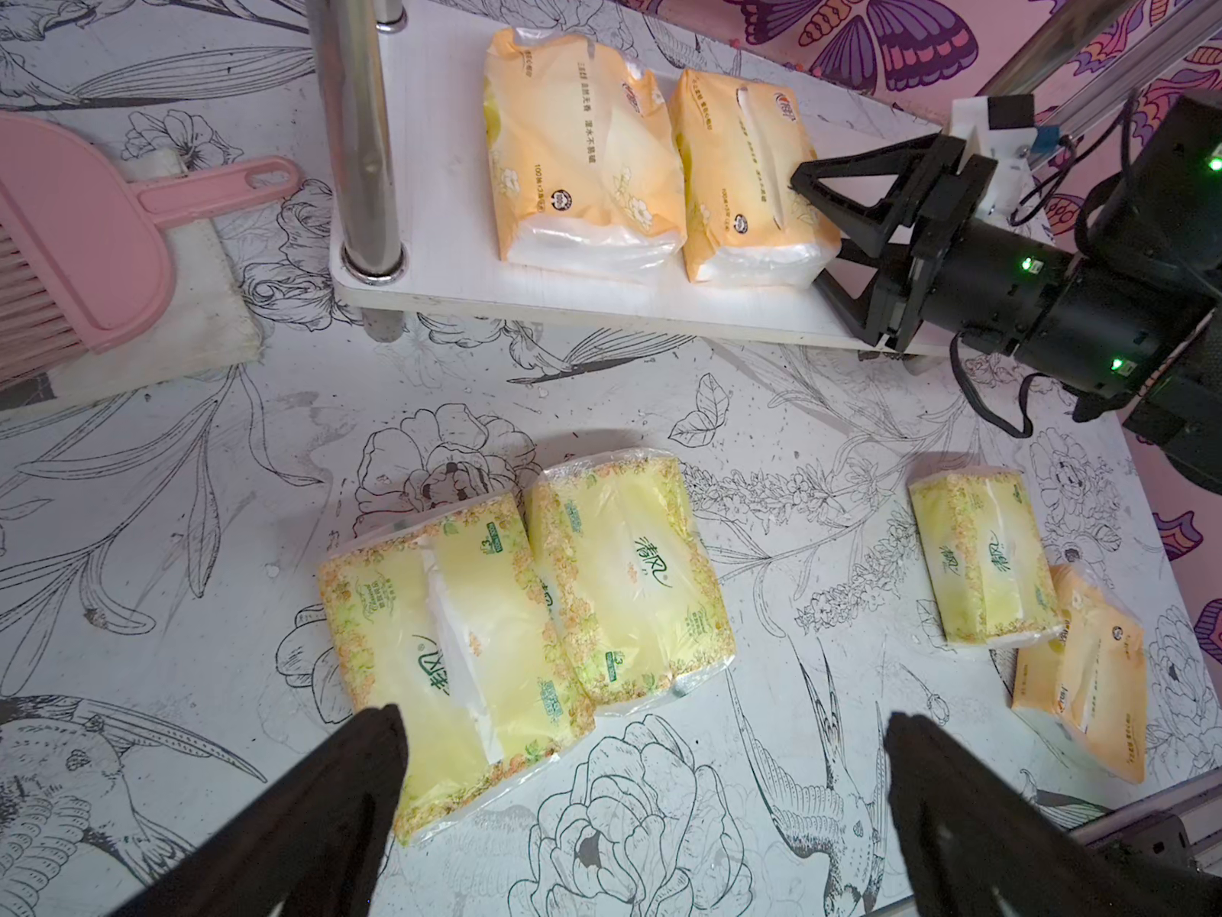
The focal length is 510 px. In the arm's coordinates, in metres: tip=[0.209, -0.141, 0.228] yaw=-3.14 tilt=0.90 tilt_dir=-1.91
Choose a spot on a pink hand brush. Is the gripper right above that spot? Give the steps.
Pink hand brush: pixel (56, 238)
Going straight down, the gripper lands at: (506, 691)
Error right in the image ~ -0.233 m
Error up in the image ~ 0.195 m
Image right, in the arm's axes = (cos(yaw), sin(yaw)) = (cos(-3.14), sin(-3.14)) = (-1.000, -0.002)
Image up, in the arm's axes = (-sin(yaw), cos(yaw)) = (0.002, -1.000)
Move = error right * image right + error up * image up = -0.233 * (-1.000, -0.002) + 0.195 * (0.002, -1.000) = (0.233, -0.195) m
Target = tip + move = (0.209, -0.141) + (0.233, -0.195) = (0.442, -0.336) m
Distance to move = sqrt(0.233**2 + (-0.195)**2) = 0.304 m
Lined up (within 0.02 m)? 0.304 >= 0.02, so no
